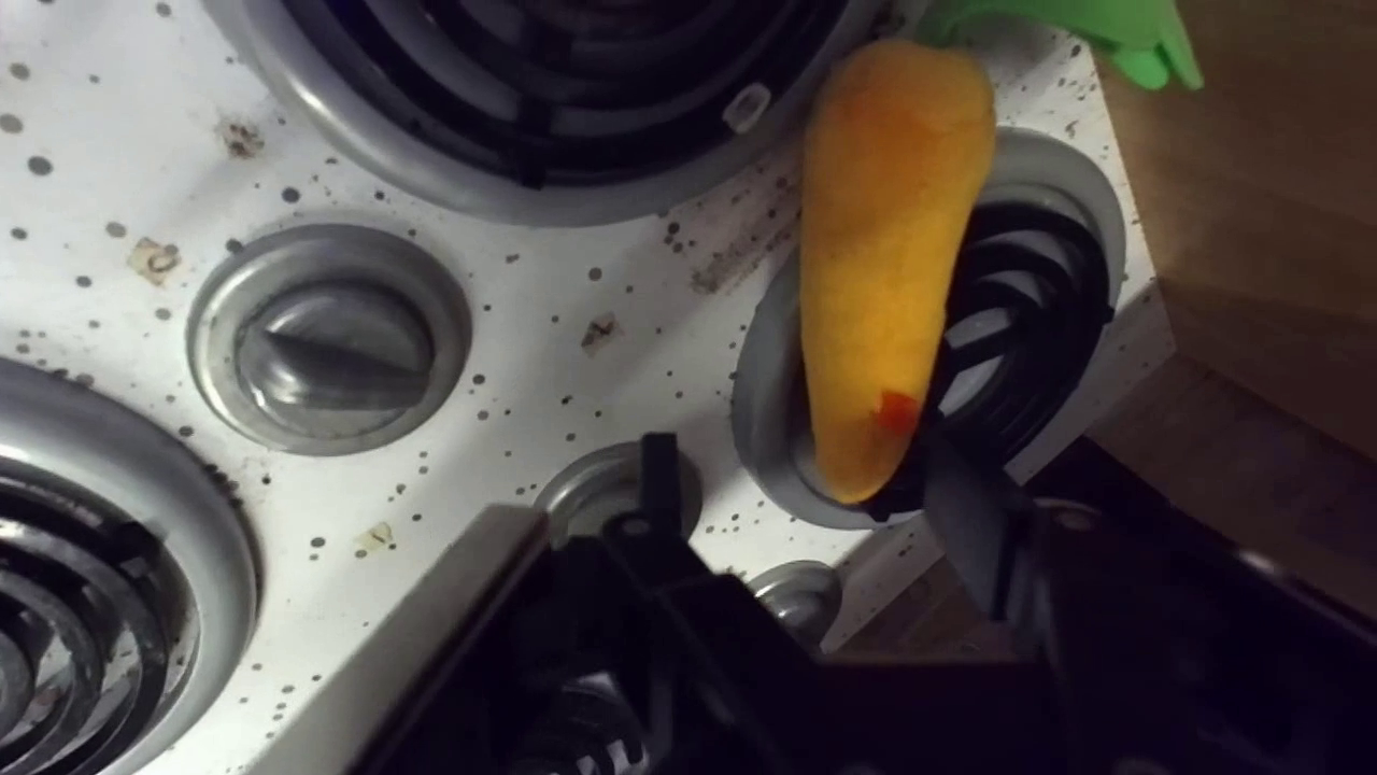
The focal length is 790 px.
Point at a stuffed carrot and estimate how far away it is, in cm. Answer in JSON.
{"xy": [893, 259], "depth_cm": 16.4}
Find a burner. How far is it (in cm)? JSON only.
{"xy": [1033, 295], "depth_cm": 23.2}
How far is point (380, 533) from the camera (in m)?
0.20
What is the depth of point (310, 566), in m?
0.20
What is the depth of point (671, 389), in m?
0.21
